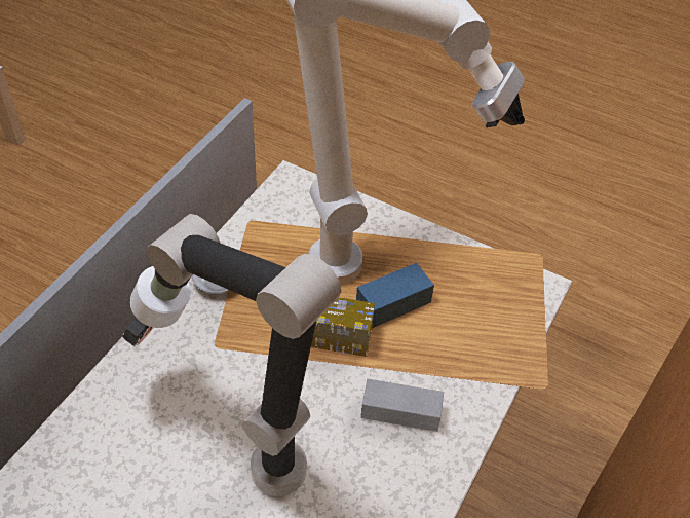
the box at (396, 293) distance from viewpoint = 1.64 metres
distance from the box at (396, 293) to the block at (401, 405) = 0.24 metres
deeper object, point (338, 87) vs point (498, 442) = Point (498, 442)
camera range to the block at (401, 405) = 1.49 metres
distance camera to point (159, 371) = 1.57 metres
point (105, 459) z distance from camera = 1.45 metres
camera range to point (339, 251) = 1.68 metres
